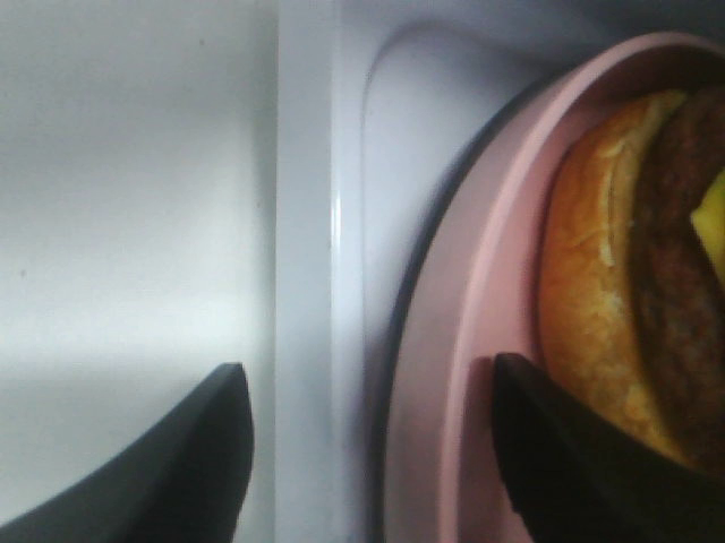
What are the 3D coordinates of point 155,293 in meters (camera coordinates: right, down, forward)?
(-0.053, 0.011, 0.144)

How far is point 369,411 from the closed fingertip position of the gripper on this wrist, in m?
0.003

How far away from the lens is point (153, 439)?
8.5 centimetres

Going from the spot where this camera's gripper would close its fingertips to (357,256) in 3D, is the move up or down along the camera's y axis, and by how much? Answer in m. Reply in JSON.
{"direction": "up", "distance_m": 0.030}

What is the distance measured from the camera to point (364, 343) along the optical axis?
122 millimetres

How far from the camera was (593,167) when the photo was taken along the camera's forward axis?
5.02 inches

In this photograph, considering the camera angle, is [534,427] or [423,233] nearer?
[534,427]

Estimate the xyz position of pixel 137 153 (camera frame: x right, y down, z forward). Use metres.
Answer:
(-0.057, -0.025, 0.145)

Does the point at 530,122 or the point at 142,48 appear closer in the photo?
the point at 530,122

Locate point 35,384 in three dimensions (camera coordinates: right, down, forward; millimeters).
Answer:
(-74, 30, 129)

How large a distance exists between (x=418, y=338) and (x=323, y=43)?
0.068 metres

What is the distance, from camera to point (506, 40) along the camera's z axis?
0.483 ft

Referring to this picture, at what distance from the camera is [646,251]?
0.113 metres

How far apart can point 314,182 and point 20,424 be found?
8.4cm

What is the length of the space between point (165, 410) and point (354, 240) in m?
0.067

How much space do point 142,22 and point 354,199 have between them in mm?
75

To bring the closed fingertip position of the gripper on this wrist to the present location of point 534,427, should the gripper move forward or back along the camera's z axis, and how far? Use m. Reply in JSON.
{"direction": "back", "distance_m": 0.028}

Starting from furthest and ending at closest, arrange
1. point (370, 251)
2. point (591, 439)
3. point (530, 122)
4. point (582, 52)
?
1. point (582, 52)
2. point (370, 251)
3. point (530, 122)
4. point (591, 439)

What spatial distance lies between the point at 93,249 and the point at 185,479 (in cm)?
8.0

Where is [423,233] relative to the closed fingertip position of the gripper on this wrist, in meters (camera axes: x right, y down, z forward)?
(0.014, -0.035, 0.013)

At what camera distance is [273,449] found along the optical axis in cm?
15.5

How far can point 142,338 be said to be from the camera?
142 mm

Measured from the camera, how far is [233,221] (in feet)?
0.514

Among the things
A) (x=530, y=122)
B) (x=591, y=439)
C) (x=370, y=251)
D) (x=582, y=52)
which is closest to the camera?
(x=591, y=439)

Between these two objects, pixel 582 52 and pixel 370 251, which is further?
pixel 582 52

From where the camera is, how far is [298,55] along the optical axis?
133mm
